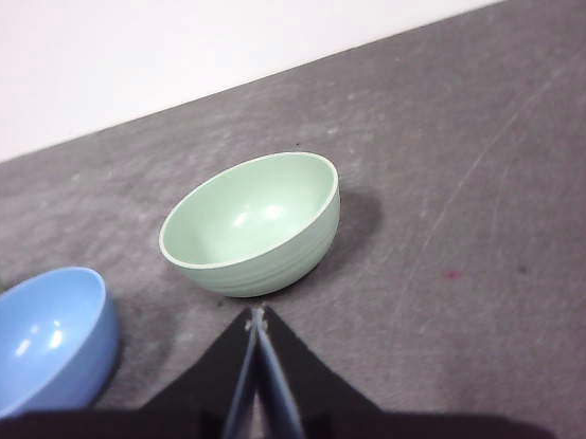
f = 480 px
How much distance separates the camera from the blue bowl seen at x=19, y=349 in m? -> 0.366
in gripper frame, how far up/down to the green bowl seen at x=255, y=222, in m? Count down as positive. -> 0.069
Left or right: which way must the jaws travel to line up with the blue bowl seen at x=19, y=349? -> left
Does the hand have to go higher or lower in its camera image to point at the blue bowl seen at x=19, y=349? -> down
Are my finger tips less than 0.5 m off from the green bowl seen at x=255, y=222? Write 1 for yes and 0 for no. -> 1
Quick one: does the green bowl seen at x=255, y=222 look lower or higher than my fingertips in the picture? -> higher
